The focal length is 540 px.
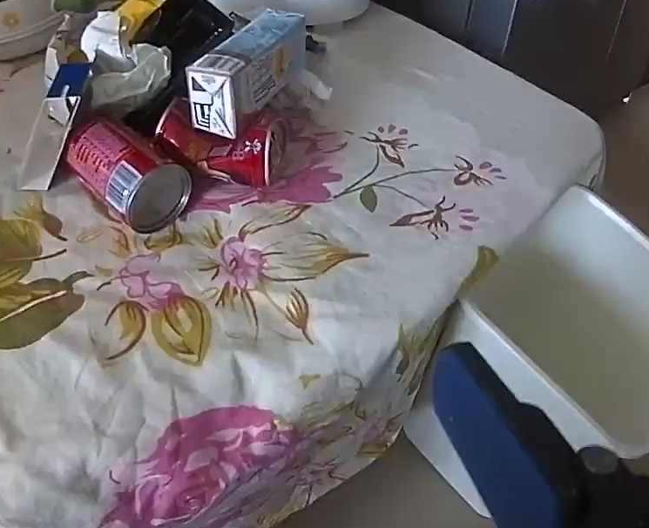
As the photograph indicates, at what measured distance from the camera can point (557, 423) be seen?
14.12 inches

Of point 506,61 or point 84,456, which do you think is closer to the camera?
point 84,456

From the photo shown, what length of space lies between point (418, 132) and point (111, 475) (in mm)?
348

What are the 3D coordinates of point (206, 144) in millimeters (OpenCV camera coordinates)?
(-79, -81, 349)

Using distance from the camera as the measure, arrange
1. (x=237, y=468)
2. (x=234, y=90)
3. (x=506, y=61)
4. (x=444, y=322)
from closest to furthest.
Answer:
(x=237, y=468) < (x=234, y=90) < (x=444, y=322) < (x=506, y=61)

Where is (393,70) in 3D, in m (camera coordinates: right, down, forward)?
(0.074, -0.190, 0.510)

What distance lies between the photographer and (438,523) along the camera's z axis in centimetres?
53.3

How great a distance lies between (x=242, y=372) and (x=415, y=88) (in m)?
0.333

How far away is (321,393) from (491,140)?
0.278 metres

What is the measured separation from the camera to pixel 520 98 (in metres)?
0.505

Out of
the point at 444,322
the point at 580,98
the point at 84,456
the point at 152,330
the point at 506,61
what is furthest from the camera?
the point at 580,98

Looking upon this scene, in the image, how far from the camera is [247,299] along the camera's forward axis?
316mm

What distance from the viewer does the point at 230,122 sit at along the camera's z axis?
33.6cm

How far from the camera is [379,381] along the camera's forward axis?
331 mm

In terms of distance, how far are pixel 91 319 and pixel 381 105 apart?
309mm

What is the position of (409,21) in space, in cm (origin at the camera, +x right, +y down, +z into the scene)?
(11.3, -28.7, 59.9)

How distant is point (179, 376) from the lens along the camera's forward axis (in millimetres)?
275

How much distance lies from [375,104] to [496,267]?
0.188 m

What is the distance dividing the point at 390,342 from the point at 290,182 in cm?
14.1

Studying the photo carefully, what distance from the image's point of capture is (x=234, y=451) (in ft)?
0.884

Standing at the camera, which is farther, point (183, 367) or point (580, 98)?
point (580, 98)

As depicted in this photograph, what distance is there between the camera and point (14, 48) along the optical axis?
1.435 ft

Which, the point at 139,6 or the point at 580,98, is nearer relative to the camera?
the point at 139,6
